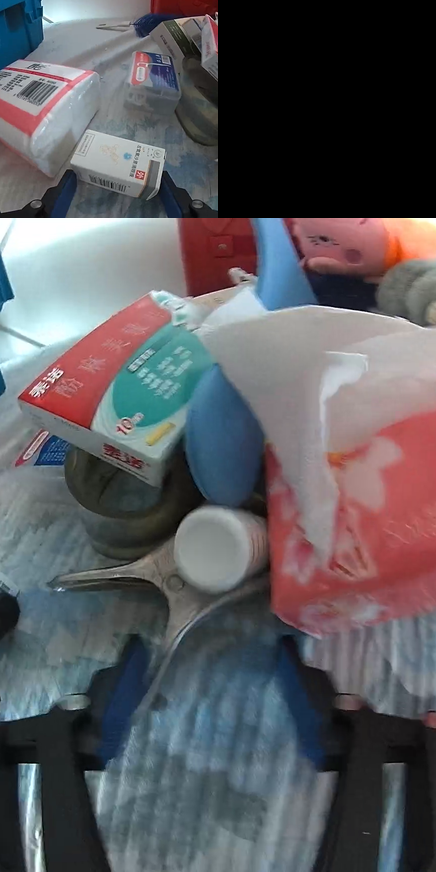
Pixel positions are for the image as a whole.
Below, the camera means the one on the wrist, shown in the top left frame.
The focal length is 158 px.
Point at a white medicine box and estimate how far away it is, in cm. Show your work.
Location: (118, 162)
Opposite edges: (73, 153), (161, 176)
Apparent size = √((161 − 73)² + (176 − 153)²) = 91 px
Actual size ≈ 5.9 cm
Distance from the camera = focal length × actual size / apparent size = 158 × 5.9 / 91 = 10.2 cm
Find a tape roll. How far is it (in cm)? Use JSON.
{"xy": [210, 113], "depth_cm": 12.6}
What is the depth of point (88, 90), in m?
0.131
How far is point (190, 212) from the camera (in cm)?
7.0
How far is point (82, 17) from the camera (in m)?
0.422
